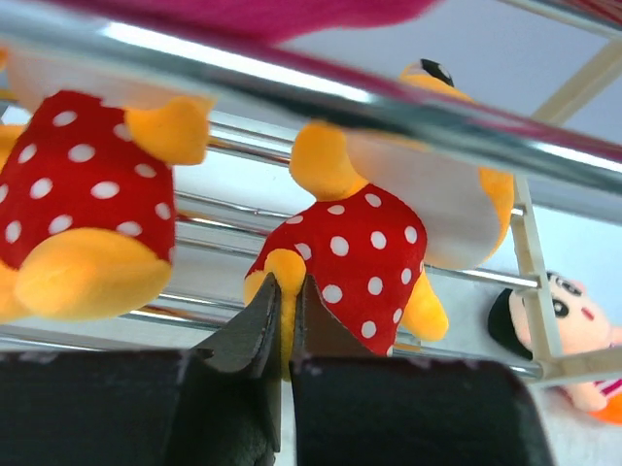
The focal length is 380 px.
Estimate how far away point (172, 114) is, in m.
0.154
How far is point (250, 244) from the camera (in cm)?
42.5
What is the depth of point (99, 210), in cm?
14.3
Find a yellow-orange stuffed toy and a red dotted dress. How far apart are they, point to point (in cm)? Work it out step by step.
Yellow-orange stuffed toy: pixel (87, 203), depth ≈ 14.3 cm
Red dotted dress: pixel (362, 243), depth ≈ 16.1 cm
Offset in the image plane ≈ 10.7 cm
Depth offset = 16.1 - 14.3 = 1.8 cm
Total distance = √(offset in the image plane² + depth offset²) = √(10.7² + 1.8²) = 10.9 cm
